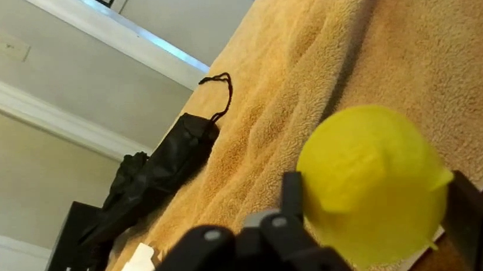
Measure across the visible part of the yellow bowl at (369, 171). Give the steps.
Real size ≈ 5.8 cm
Opposite edges: (359, 106), (392, 263)
Size in pixels = √((392 − 359)² + (263 − 106)²) = 160 px
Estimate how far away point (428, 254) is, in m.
0.25
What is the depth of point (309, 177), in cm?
15.3
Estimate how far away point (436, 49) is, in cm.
29.8
